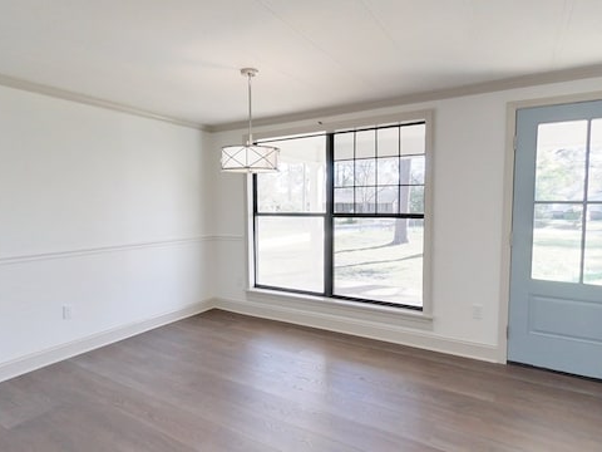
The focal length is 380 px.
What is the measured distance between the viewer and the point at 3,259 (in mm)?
3026

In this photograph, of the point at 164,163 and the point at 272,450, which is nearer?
the point at 272,450

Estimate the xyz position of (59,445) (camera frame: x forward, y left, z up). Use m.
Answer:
(2.24, 1.44, -1.31)

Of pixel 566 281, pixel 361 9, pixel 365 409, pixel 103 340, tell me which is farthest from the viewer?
pixel 103 340

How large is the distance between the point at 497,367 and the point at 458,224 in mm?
1274

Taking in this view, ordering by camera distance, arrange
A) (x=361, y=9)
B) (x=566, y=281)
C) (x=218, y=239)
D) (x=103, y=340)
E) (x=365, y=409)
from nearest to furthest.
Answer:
(x=361, y=9) < (x=365, y=409) < (x=566, y=281) < (x=103, y=340) < (x=218, y=239)

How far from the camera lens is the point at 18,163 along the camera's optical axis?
310 cm

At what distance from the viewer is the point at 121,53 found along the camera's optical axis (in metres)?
2.53

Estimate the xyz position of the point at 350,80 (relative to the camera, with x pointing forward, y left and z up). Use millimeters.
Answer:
(3186, -411, 1209)

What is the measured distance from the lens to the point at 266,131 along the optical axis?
4.57 meters

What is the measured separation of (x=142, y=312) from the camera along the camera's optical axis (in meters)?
4.21

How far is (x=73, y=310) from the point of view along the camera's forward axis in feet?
11.6

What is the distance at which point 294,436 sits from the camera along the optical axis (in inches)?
92.0

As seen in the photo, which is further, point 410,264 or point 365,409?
point 410,264

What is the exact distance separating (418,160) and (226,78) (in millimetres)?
1989

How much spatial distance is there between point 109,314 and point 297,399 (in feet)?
7.42

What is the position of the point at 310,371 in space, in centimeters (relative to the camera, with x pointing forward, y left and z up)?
(324, -8, -123)

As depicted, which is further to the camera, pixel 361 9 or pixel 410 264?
pixel 410 264

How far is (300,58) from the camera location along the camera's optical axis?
8.75 feet

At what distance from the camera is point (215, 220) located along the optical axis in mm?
5103

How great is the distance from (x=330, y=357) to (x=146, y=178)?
2732 mm

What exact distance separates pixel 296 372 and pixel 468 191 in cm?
220

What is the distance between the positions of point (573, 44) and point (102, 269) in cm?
429
